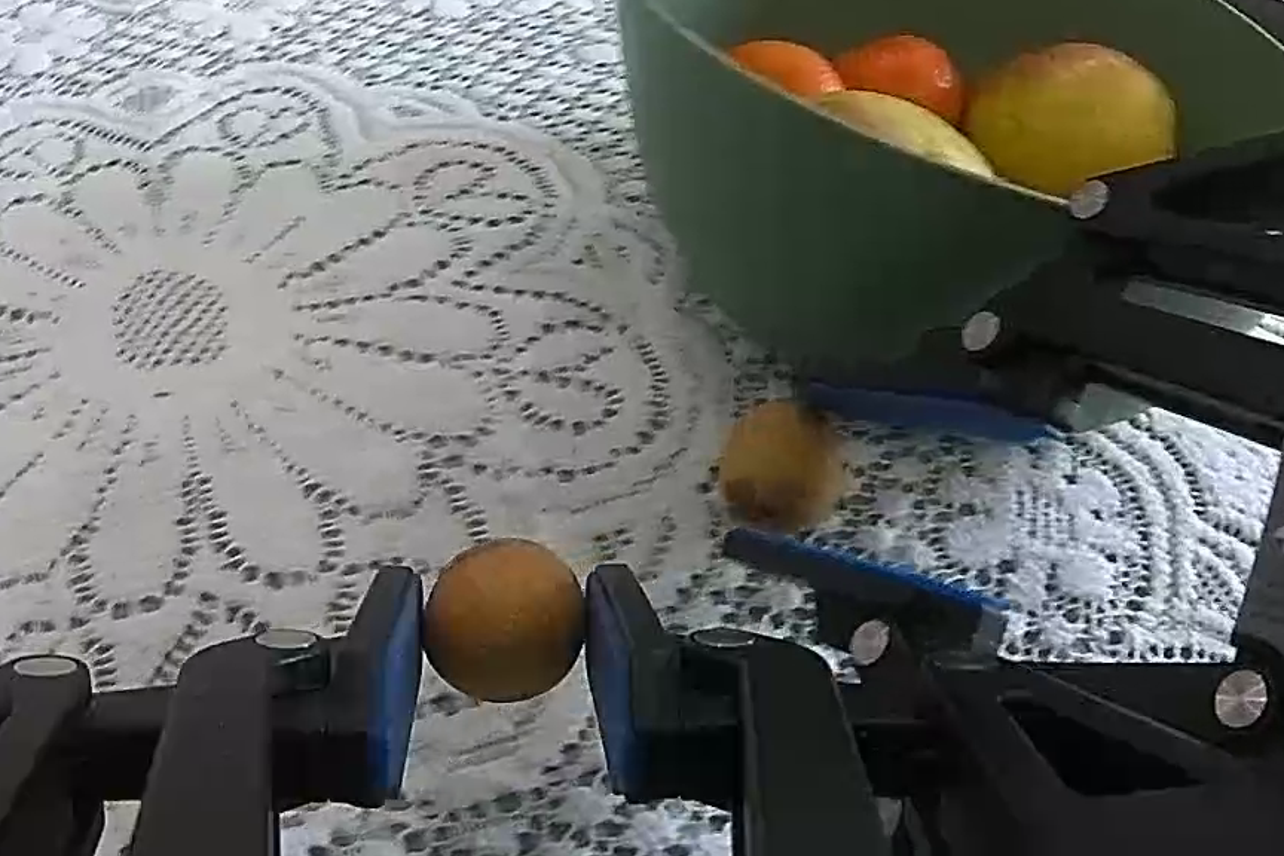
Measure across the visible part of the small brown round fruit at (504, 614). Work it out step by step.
True size: about 2.3 cm
Endpoints: (504, 538), (504, 702)
Size in the image = 702 - 538 = 164 px
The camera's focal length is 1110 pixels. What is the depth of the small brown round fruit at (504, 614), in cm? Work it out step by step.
Depth = focal length * true size / size in the image = 1110 * 2.3 / 164 = 15.6 cm
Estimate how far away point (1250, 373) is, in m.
0.122
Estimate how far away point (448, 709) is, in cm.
18.4
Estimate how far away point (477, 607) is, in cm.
14.7
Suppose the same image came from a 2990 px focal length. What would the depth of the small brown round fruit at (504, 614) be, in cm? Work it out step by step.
Depth = focal length * true size / size in the image = 2990 * 2.3 / 164 = 41.9 cm
